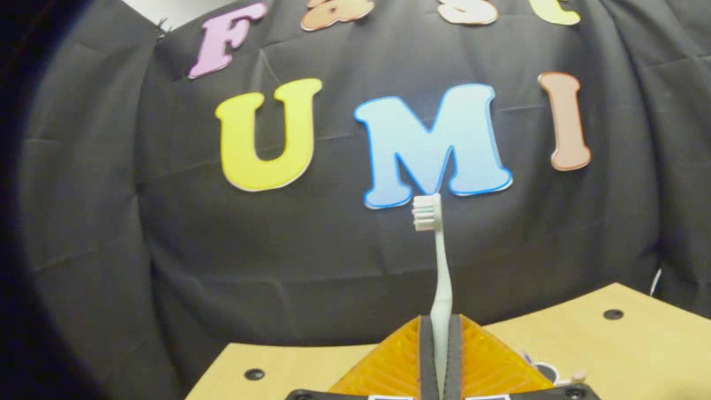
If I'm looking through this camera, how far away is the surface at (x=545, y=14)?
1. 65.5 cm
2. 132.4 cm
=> 1. 65.5 cm
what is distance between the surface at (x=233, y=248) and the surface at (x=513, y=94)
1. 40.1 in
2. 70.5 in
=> 1. 40.1 in
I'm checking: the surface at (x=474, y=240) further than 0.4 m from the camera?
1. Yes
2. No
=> 1. Yes
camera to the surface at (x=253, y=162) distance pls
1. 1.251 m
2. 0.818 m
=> 2. 0.818 m
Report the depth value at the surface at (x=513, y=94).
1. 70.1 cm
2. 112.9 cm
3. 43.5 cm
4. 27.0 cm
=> 1. 70.1 cm
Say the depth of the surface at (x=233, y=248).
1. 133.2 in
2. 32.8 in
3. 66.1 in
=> 2. 32.8 in
